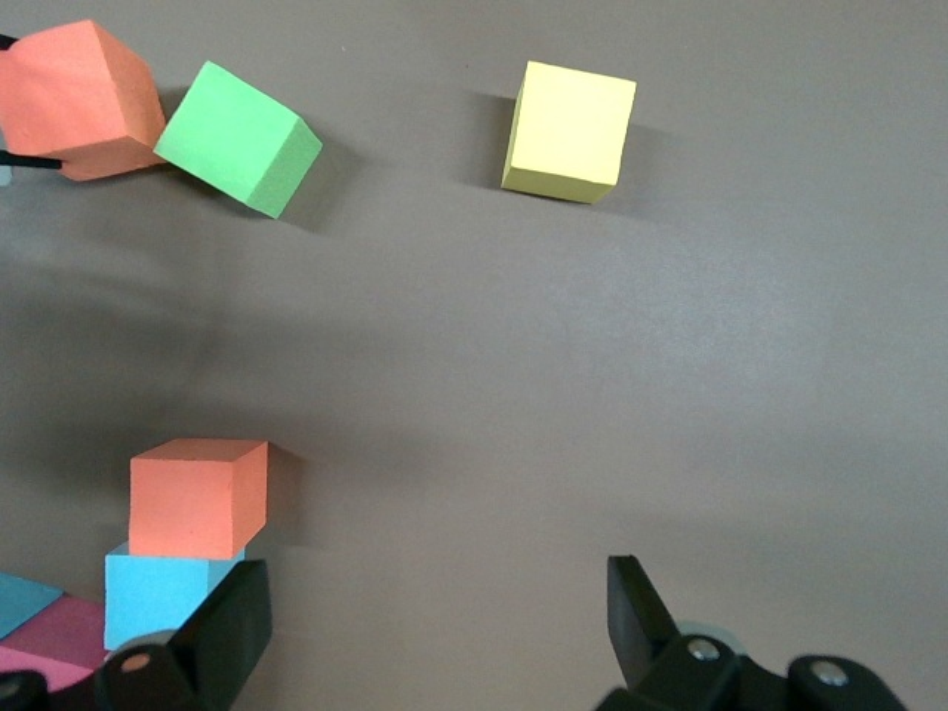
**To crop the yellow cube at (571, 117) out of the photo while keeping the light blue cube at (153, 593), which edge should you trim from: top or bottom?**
top

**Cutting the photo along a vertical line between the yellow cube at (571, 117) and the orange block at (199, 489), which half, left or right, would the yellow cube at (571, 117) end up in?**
right

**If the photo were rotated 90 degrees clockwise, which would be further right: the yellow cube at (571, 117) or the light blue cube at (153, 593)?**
the yellow cube

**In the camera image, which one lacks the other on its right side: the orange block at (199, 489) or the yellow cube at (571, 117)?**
the yellow cube

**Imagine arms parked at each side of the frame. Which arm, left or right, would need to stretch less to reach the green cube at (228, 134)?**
left

